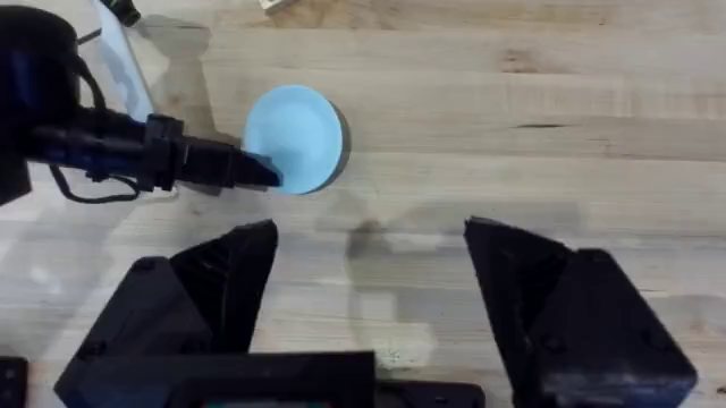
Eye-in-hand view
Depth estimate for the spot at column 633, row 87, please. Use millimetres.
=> The depth is 444 millimetres.
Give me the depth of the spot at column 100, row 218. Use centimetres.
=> It's about 46.3 centimetres away.
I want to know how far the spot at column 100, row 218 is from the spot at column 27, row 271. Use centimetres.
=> About 10.1 centimetres apart.
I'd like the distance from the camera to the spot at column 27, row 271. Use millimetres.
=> It's 464 millimetres away.
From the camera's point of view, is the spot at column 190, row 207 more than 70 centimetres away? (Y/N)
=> N
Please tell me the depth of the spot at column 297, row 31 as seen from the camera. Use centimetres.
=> That's 46.4 centimetres.
